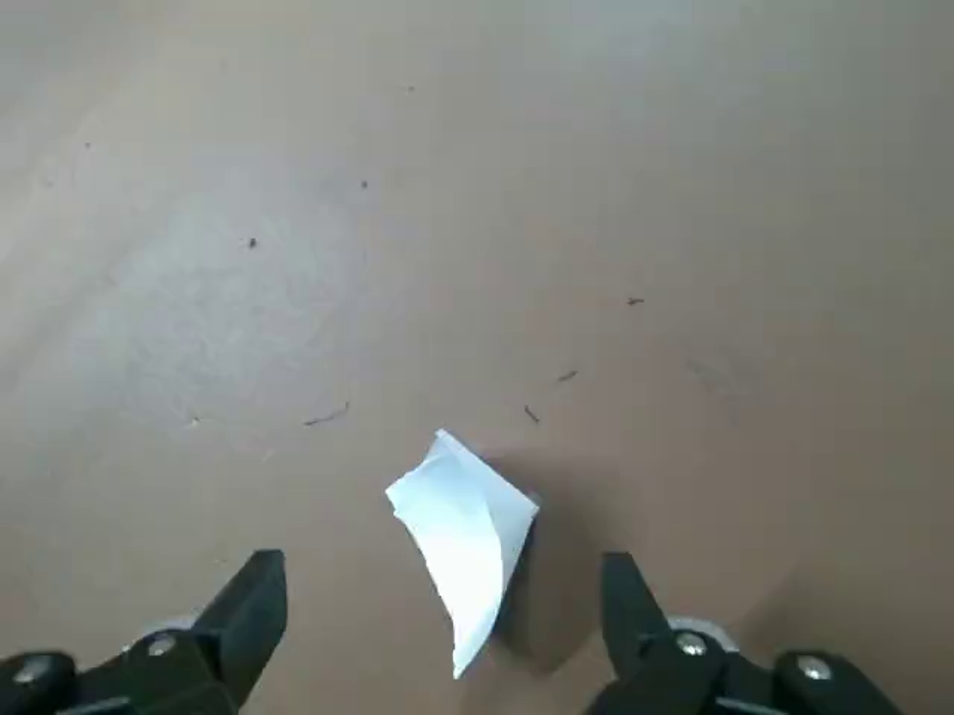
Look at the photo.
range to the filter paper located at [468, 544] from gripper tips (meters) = 0.031
